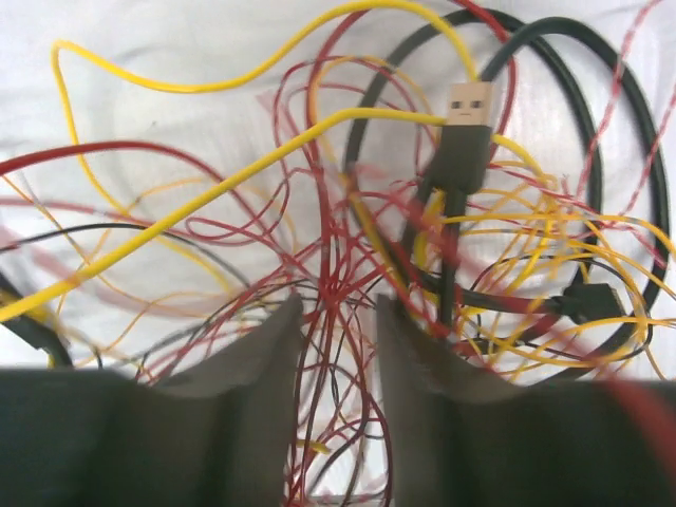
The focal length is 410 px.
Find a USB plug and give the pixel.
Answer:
[468, 111]

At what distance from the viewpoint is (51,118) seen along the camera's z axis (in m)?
0.230

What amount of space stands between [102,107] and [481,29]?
197 mm

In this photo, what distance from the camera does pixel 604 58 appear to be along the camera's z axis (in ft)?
0.585

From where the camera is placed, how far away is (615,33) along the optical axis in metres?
0.175

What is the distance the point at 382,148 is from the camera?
20.6 centimetres

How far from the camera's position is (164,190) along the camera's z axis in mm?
232

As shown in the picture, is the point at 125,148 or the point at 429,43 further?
the point at 125,148

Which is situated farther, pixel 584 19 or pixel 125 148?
pixel 125 148

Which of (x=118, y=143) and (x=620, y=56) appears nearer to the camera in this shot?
(x=620, y=56)

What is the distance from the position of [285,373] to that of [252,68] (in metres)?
0.162

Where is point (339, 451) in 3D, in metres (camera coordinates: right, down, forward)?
(0.000, 0.128, 0.274)

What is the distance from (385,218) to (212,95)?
4.29 inches

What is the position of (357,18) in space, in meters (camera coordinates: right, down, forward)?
(0.008, -0.111, 0.189)

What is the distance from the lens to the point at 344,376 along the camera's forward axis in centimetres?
25.0

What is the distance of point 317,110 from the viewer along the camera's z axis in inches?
8.06

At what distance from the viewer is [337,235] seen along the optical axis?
0.717 ft

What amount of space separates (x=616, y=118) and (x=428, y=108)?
84mm
